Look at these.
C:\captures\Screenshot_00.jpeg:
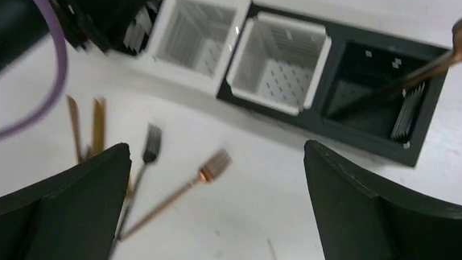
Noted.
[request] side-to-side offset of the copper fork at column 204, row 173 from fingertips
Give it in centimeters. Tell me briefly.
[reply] Something like 2.7 centimetres to the left.
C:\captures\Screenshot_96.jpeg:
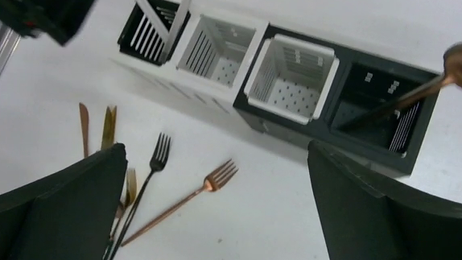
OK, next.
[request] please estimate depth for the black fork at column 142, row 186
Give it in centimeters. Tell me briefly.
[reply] Roughly 48.7 centimetres from the viewpoint.
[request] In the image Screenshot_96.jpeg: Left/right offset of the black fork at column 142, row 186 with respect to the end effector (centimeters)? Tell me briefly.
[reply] Roughly 12.5 centimetres to the left for the black fork at column 142, row 186.
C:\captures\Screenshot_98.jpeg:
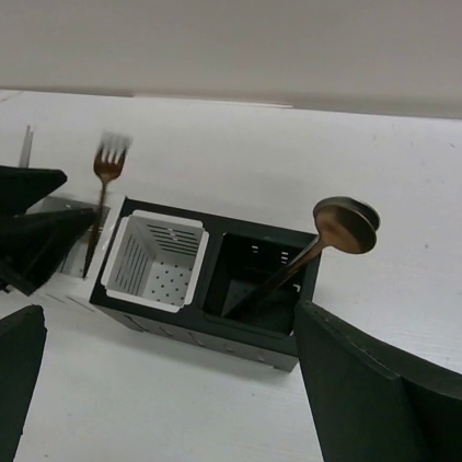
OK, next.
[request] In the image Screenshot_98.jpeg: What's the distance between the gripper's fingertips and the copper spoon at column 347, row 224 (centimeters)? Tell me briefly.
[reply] The fingertips are 21.1 centimetres from the copper spoon at column 347, row 224.
